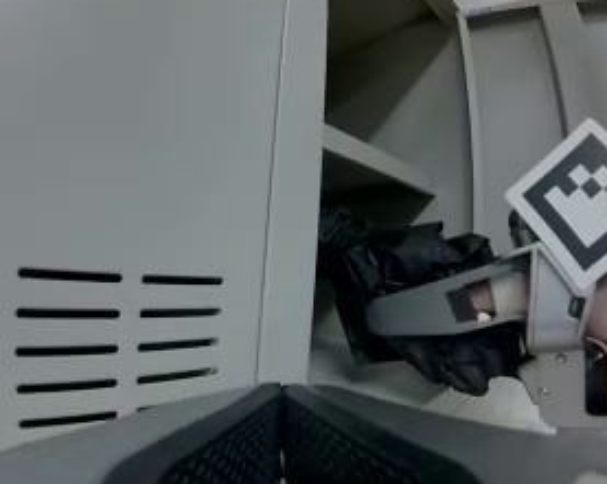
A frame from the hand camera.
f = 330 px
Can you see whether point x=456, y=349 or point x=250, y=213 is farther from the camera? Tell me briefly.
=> Probably point x=456, y=349.
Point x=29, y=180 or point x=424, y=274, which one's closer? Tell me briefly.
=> Closer: point x=29, y=180
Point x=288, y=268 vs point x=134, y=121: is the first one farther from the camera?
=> yep
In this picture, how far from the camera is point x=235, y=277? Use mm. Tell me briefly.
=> The camera is 123 millimetres from point x=235, y=277.
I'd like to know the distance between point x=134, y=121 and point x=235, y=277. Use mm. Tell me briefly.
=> ~66 millimetres
